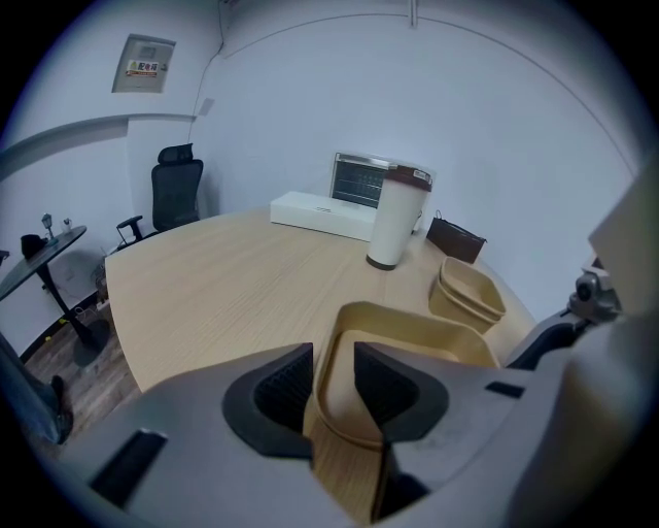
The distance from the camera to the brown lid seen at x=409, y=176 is 20.6 centimeters.
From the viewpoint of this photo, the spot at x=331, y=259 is 30.6 centimeters away.
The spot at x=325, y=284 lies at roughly 23.7 centimeters from the camera.
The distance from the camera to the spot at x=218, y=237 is 31.0 centimeters.
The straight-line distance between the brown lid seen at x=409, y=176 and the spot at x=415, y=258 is 24.4 centimeters.
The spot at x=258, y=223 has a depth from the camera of 42.1 centimeters.
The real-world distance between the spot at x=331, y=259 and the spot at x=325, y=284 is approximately 8.0 centimeters.
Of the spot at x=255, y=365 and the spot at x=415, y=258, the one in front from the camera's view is the spot at x=255, y=365.
